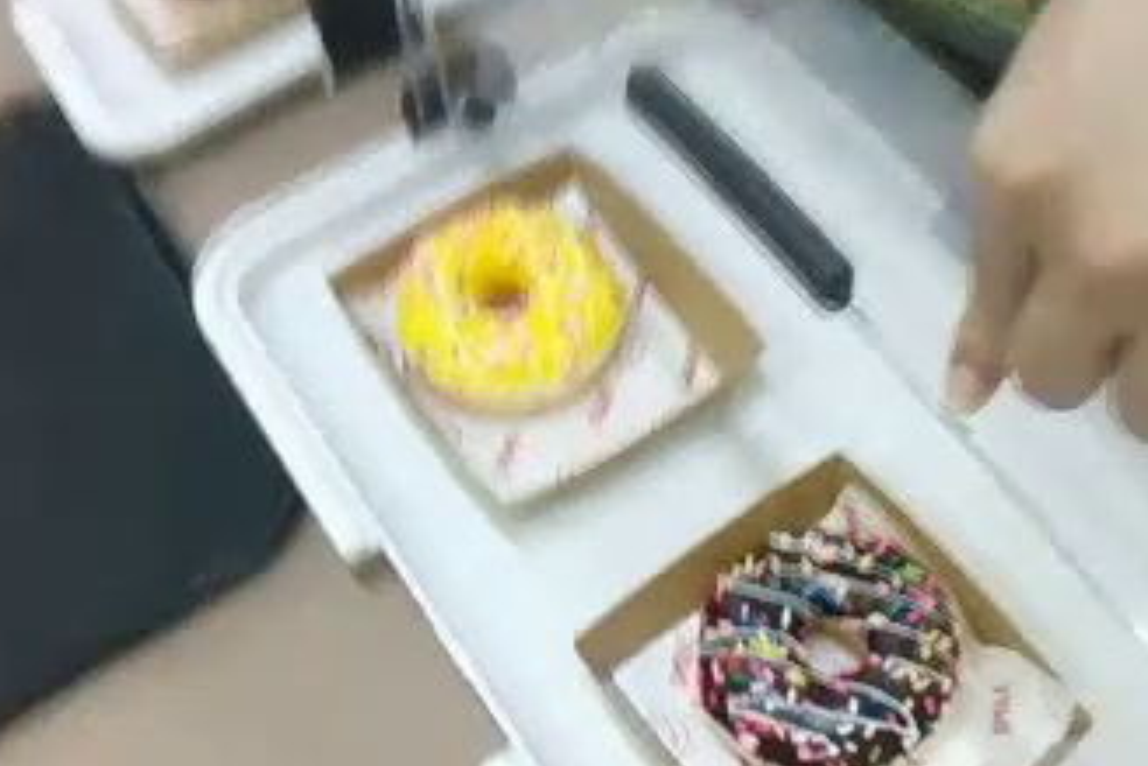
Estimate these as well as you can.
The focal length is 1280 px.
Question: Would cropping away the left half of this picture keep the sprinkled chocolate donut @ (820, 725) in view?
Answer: yes

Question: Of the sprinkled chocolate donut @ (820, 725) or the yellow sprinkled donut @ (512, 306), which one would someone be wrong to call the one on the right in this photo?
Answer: the yellow sprinkled donut

